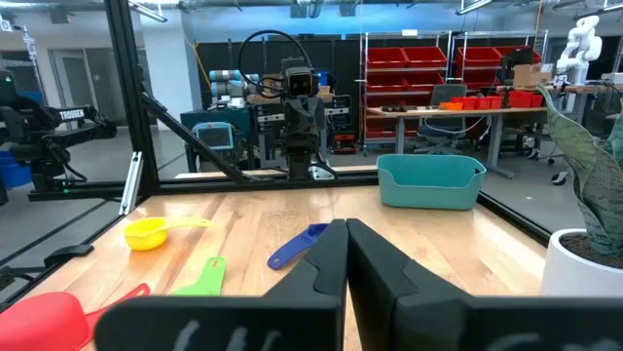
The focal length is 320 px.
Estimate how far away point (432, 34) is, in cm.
443.0
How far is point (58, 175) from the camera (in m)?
0.73
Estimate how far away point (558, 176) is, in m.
3.15
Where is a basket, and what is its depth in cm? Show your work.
Pixel: (422, 191)
Endpoints: (378, 181), (480, 182)
Span in pixels = sqrt((480 - 378)^2 + (182 - 181)^2) = 102 px
Real span ≈ 18.4 cm
Distance from the camera = focal length * real span / span in pixels = 320 * 18.4 / 102 = 57.7 cm
